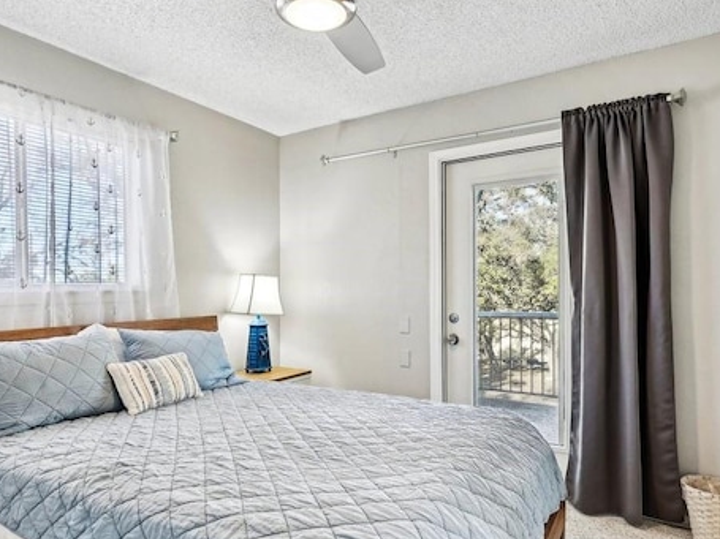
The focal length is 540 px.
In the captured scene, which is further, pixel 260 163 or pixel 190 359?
pixel 260 163

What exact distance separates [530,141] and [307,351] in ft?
7.05

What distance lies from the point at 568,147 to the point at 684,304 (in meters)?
1.01

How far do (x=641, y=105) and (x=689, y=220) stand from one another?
641 millimetres

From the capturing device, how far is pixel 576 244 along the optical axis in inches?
121

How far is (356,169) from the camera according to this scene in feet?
13.0

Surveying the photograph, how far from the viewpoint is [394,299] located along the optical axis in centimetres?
376

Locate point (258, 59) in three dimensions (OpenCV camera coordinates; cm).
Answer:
(-56, -115, 295)

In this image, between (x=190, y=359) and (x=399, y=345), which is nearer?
(x=190, y=359)

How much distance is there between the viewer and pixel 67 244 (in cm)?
267

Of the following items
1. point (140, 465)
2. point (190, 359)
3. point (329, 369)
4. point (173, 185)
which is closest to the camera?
point (140, 465)

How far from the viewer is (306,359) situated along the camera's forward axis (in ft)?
13.5

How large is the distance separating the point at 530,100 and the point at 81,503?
3.09 meters

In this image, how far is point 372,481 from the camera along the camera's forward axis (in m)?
1.46

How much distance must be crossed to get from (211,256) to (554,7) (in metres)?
2.44

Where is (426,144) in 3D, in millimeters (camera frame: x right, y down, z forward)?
(431, -826, 3648)

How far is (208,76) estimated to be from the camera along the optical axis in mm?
3158

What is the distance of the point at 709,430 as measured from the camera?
2.79 m

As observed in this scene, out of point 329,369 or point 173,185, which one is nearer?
point 173,185

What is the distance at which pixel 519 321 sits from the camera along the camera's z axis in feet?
11.1

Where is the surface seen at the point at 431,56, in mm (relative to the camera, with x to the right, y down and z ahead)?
(375, -1151, 2991)

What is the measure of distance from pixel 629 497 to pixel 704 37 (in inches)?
92.0

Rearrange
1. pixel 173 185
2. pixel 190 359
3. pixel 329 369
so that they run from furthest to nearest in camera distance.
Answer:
pixel 329 369
pixel 173 185
pixel 190 359
